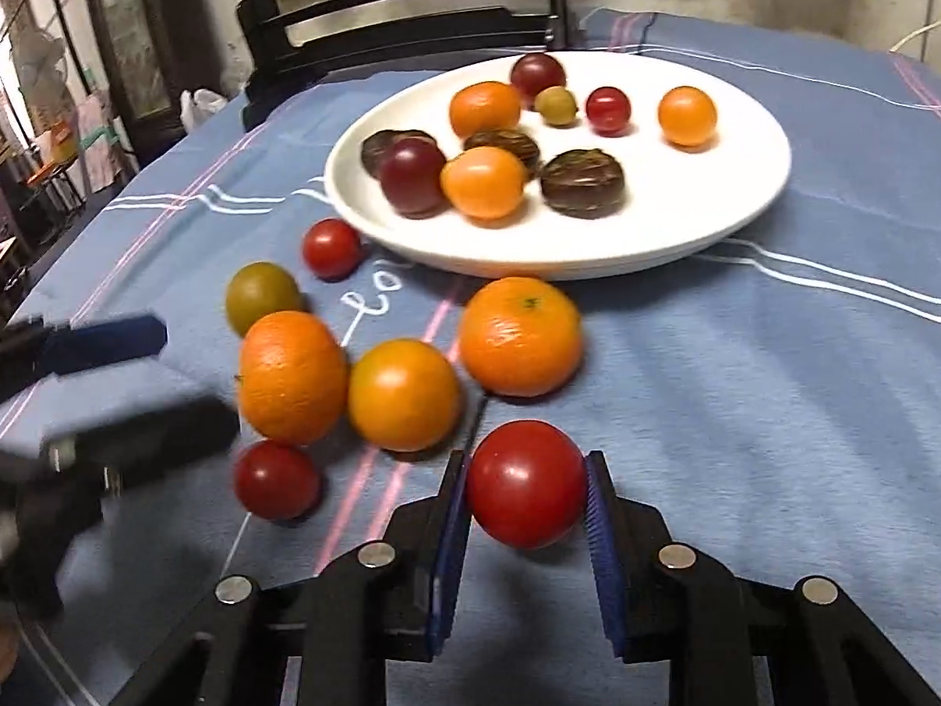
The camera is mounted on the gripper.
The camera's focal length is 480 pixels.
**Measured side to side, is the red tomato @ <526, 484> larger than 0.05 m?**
No.

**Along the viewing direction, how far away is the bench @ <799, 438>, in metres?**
0.145

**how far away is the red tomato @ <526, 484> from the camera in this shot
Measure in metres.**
0.102

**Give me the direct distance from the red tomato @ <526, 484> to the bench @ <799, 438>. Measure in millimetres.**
103

